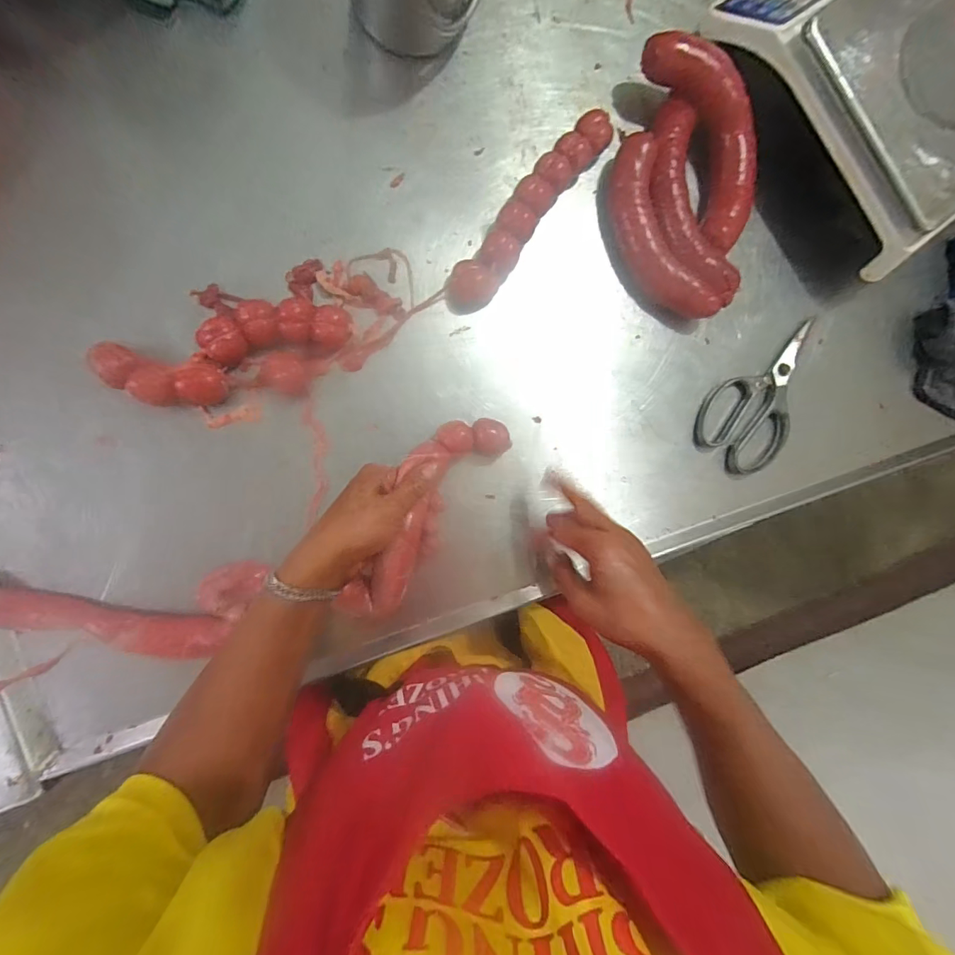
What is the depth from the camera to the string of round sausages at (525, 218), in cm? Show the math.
Edges: (603, 110), (451, 311)
Actual span parallel to the image plane: about 25.1 cm
Span in the image = sqrt((603 - 451)^2 + (311 - 110)^2) = 252 px
Focal length: about 450 px
Distance from the camera = focal length * actual span / span in the image = 450 * 25.1 / 252 = 44.8 cm
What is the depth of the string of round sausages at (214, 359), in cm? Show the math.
Edges: (91, 367), (352, 324)
Actual span parallel to the image plane: about 23.7 cm
Span in the image = sqrt((352 - 91)^2 + (367 - 324)^2) = 265 px
Distance from the camera = focal length * actual span / span in the image = 450 * 23.7 / 265 = 40.2 cm
